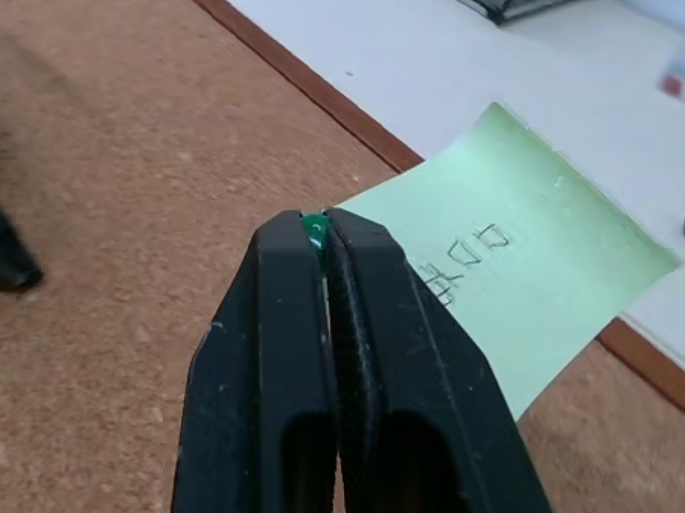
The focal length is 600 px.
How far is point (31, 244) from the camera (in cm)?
19.6
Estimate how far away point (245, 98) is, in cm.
28.5
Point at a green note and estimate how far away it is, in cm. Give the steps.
Location: (519, 244)
Endpoints: (443, 152), (594, 335)
Apparent size = sqrt((594 - 443)^2 + (335 - 152)^2) = 237 px
True size ≈ 5.0 cm
Depth = focal length * true size / apparent size = 600 * 5.0 / 237 = 12.7 cm
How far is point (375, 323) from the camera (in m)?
0.07
